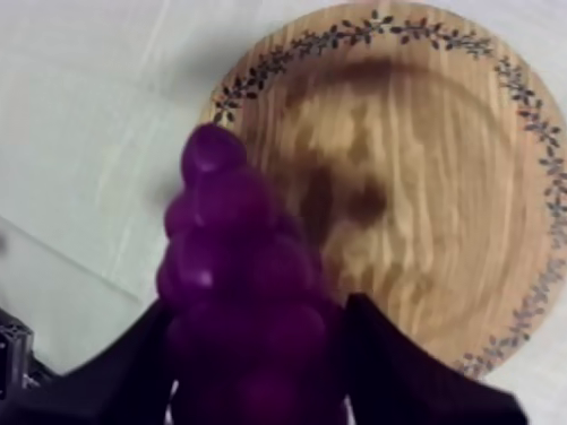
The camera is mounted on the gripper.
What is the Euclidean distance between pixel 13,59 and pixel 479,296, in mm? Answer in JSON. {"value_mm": 479}
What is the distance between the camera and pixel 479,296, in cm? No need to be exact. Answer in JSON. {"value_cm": 31}
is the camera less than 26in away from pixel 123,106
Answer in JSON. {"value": true}
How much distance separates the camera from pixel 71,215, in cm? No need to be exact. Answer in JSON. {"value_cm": 37}
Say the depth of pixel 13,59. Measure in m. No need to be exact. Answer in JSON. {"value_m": 0.37}
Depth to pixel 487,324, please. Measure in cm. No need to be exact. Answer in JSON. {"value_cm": 30}
